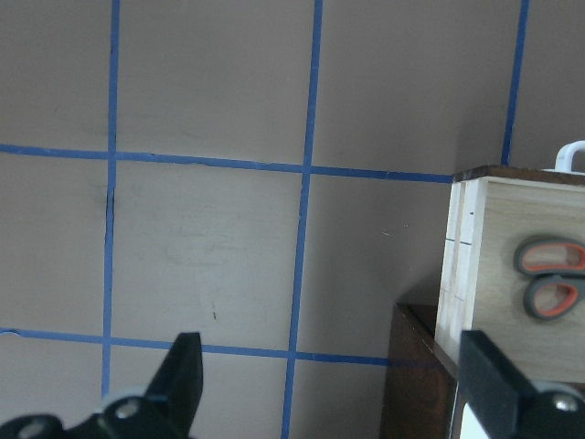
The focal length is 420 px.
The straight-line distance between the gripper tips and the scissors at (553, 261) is 0.333 metres.
